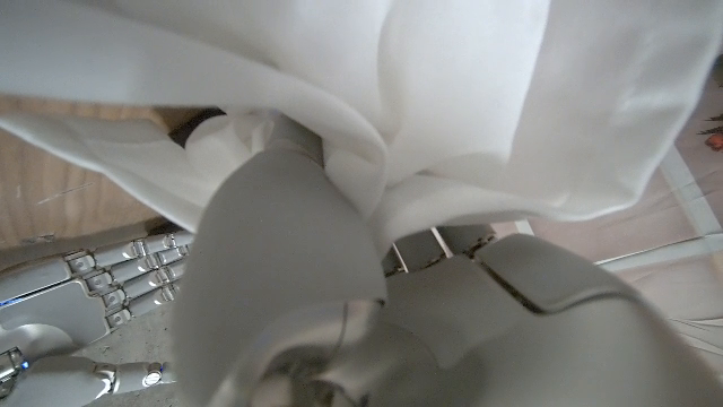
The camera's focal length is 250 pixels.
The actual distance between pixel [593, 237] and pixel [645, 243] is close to 49 mm.
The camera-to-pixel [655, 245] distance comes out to 322 mm.
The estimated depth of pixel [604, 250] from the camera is 352 mm.
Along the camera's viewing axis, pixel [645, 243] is 327 mm out.
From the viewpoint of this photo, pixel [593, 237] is 357 mm away.
